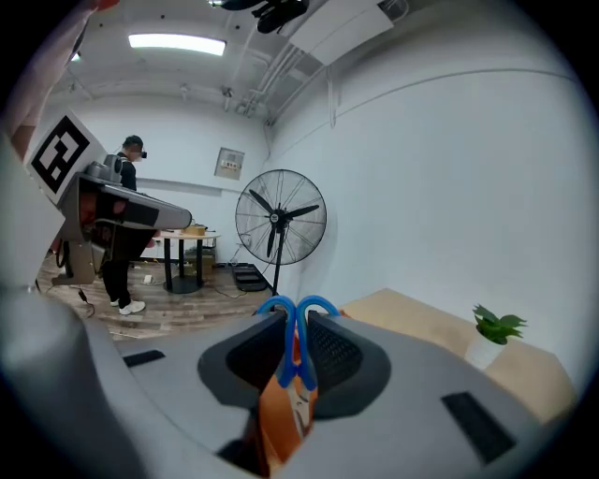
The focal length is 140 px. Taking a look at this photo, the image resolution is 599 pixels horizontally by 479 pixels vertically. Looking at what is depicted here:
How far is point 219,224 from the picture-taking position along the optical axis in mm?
2240

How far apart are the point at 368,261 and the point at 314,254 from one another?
0.494 m

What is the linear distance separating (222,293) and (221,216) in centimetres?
132.4

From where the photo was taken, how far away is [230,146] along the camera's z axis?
2.020 metres

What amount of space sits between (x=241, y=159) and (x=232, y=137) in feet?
1.394

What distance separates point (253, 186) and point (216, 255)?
1816 millimetres

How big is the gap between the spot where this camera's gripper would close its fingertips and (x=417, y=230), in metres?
0.750

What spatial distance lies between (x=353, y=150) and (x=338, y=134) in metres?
0.279

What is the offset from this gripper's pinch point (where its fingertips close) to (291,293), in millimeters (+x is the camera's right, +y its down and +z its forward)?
(-78, 487, 1329)

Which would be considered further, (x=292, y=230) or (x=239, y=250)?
(x=239, y=250)

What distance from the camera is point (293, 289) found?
141.3 centimetres

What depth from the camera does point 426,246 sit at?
532 mm

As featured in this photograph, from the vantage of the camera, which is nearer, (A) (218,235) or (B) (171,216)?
(B) (171,216)

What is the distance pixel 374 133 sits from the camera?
74.7cm

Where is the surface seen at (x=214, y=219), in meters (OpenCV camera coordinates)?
(-1.441, -0.384, 2.184)

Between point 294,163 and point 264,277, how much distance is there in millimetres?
1675

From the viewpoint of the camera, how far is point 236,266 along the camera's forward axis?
245.2 cm

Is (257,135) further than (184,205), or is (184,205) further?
(257,135)

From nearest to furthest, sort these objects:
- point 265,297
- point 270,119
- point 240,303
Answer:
point 240,303 → point 265,297 → point 270,119

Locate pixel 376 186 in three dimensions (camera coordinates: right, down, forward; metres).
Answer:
(0.463, -0.333, 0.759)

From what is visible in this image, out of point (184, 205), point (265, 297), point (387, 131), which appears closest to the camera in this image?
point (387, 131)

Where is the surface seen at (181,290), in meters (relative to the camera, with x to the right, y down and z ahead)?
(-1.416, 0.581, 1.353)

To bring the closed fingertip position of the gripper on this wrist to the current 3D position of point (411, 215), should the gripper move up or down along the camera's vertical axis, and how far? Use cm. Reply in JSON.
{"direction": "up", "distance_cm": 18.5}

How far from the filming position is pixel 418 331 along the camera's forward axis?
0.316 m

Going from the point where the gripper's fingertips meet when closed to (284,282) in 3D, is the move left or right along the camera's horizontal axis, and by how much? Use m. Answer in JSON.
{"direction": "left", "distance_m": 0.158}

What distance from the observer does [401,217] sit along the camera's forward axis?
63.8cm

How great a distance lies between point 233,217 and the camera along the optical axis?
234.2 centimetres
